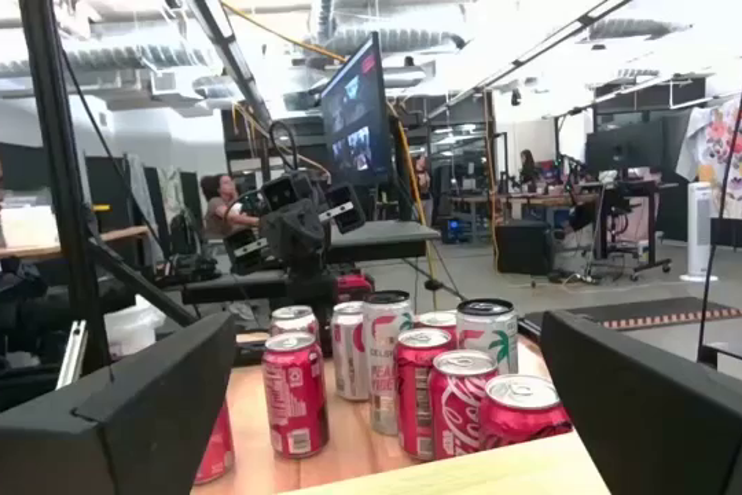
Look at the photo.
**Question:** Cropping away the upper part of the picture bit by bit, which of the red can at (524, 414) or the white can at (487, 315) is the last to remain?
A) the red can B) the white can
**Answer:** A)

**Question:** In a list sorted by decreasing x-coordinate, would an object exactly at the image centre come before or after the red can at (524, 414)?
A) after B) before
**Answer:** A)

**Question:** Would turning the camera left reduce the error in centring the red can at (524, 414)?
A) no B) yes
**Answer:** A)

